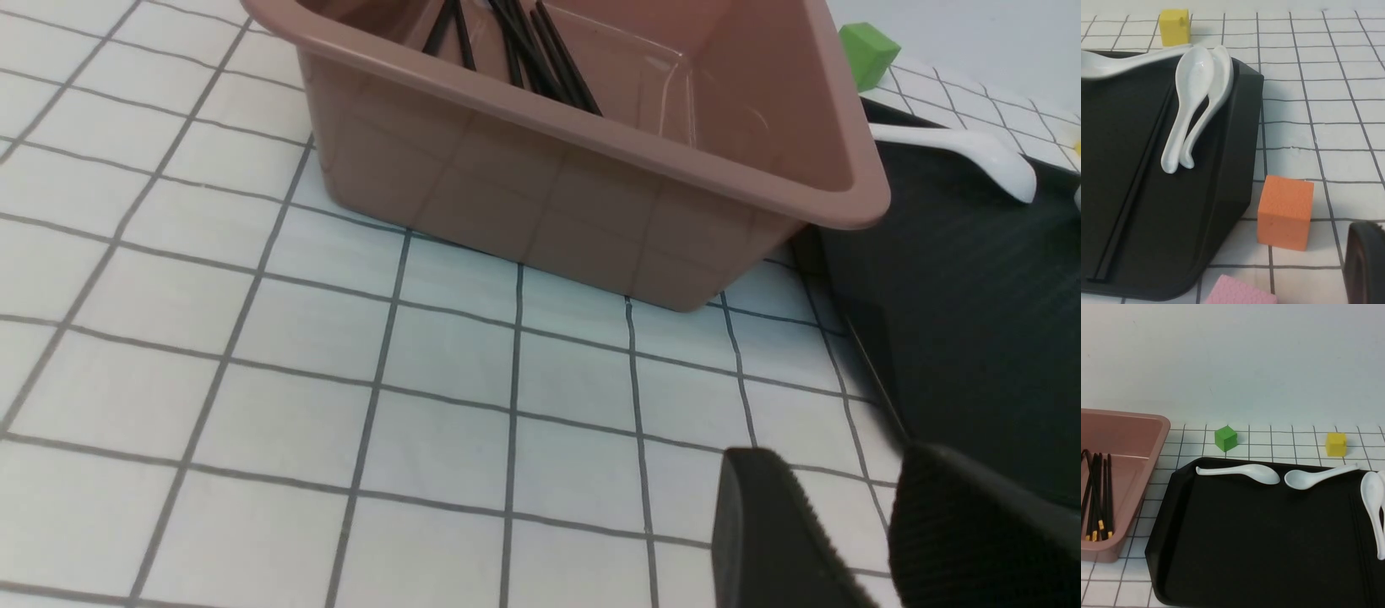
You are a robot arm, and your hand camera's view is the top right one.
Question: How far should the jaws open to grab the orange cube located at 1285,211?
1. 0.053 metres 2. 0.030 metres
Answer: 2

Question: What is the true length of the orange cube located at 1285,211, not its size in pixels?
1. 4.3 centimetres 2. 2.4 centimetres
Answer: 1

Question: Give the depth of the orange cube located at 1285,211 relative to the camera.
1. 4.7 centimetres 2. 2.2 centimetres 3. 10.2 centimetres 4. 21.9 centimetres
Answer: 4

